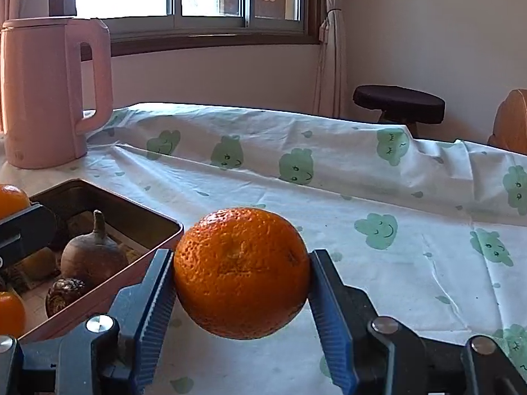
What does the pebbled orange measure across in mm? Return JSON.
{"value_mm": 43}
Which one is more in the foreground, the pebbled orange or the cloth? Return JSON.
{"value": "pebbled orange"}
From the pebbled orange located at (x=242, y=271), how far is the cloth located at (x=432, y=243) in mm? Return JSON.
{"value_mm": 267}
